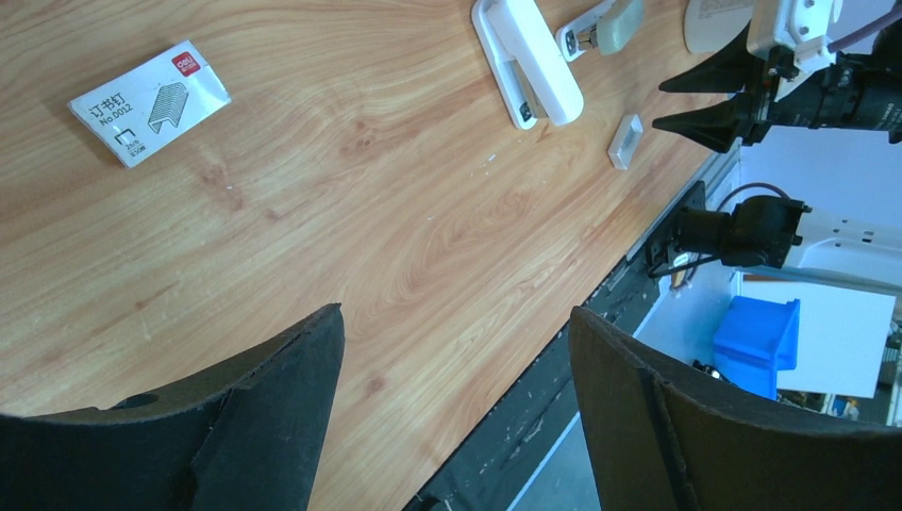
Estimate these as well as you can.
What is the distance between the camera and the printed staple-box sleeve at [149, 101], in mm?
192 millimetres.
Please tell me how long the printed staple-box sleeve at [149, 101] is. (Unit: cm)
5.4 centimetres.
